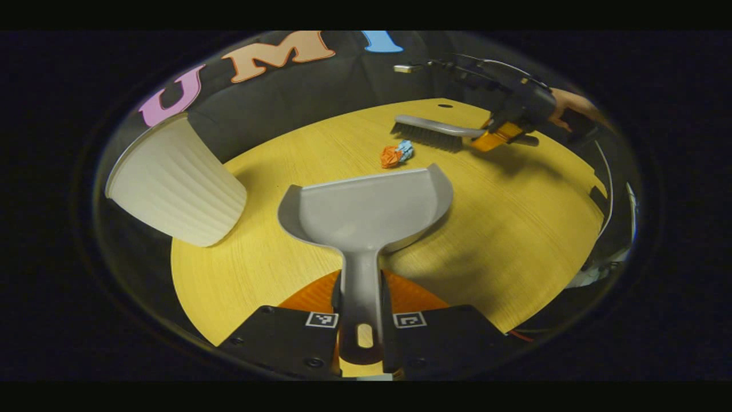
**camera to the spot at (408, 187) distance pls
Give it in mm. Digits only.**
229

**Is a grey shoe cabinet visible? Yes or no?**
No.

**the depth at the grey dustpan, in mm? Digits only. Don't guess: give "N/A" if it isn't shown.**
215

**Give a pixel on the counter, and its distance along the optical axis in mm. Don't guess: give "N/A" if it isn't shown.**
(514, 229), 167 mm

